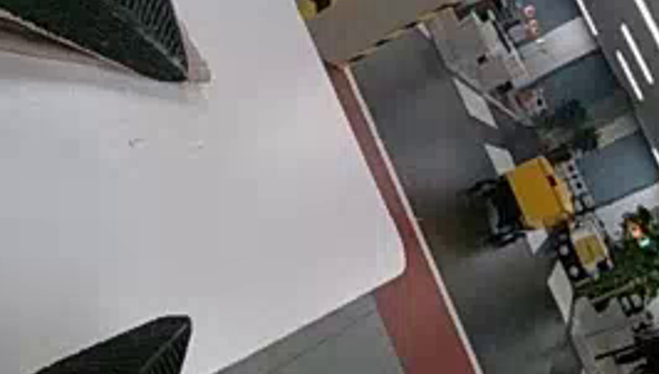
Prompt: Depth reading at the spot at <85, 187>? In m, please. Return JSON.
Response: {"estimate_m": 0.28}

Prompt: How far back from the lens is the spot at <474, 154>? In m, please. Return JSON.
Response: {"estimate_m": 5.73}

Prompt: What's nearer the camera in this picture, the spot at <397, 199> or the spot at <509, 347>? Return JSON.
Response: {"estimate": "spot at <397, 199>"}

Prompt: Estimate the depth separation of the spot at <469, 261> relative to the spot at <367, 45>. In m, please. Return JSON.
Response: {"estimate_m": 0.81}

